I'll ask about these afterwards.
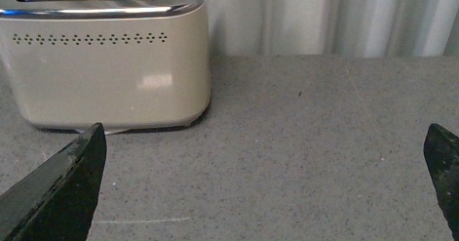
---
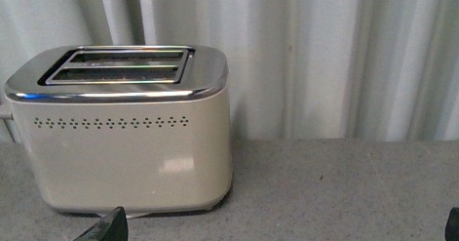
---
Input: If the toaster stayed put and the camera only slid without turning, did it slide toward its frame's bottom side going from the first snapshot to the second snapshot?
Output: No
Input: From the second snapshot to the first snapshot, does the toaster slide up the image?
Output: Yes
